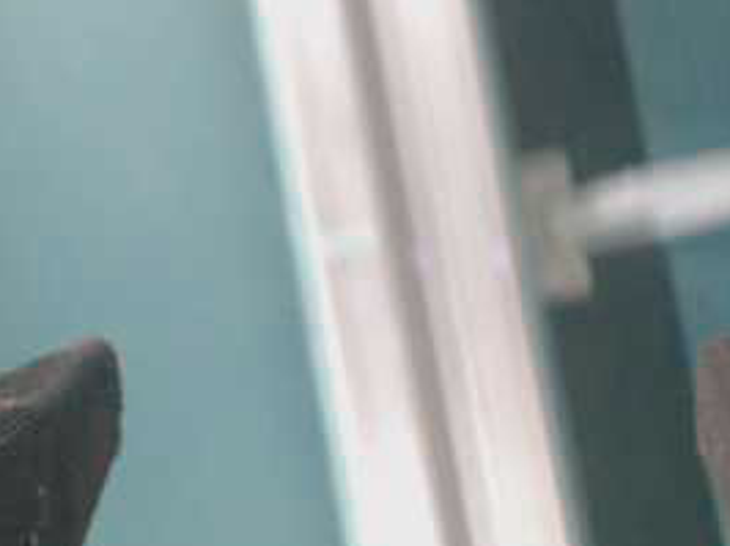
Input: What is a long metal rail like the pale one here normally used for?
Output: It is normally used to build a frame or to support or guide other parts.
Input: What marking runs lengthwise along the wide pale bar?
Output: A darker grey stripe
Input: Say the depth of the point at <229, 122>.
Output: 31.5 cm
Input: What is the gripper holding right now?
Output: Nothing
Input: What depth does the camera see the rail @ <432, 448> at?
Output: 26.2 cm
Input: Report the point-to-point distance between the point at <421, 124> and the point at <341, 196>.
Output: 1.6 cm
